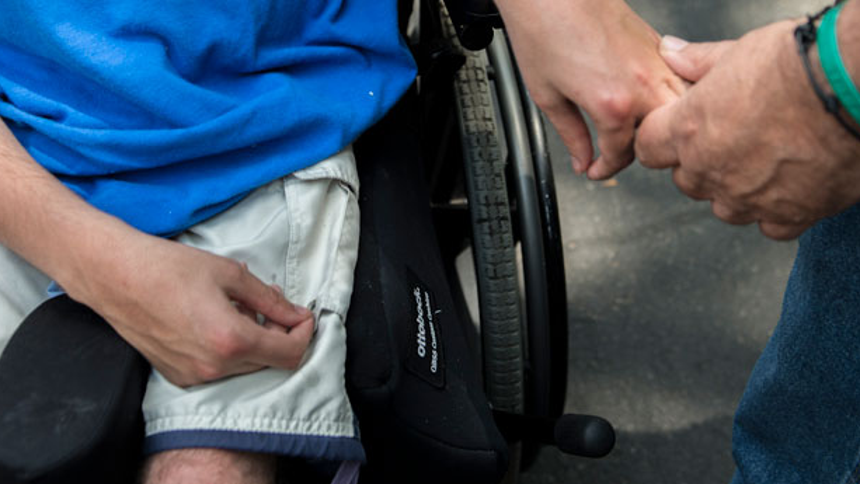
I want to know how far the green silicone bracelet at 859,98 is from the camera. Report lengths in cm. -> 85.5 cm.
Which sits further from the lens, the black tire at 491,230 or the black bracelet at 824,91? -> The black tire.
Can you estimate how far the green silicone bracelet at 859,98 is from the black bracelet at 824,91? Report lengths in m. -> 0.020 m.
